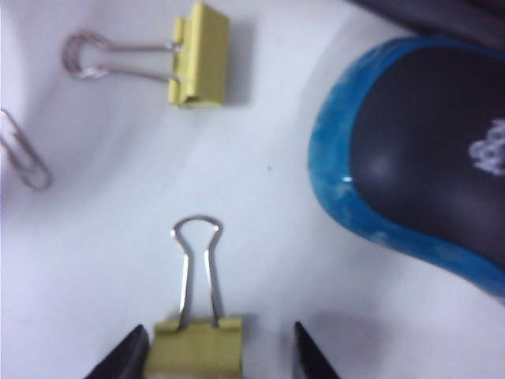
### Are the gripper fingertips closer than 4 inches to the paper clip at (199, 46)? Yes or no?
yes

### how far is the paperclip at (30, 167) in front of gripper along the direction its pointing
3.2 centimeters

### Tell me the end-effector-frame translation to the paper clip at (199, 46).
0.8 centimeters to the left, 6.3 centimeters up and 4.0 centimeters forward

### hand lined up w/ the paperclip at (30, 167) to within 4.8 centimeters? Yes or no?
no

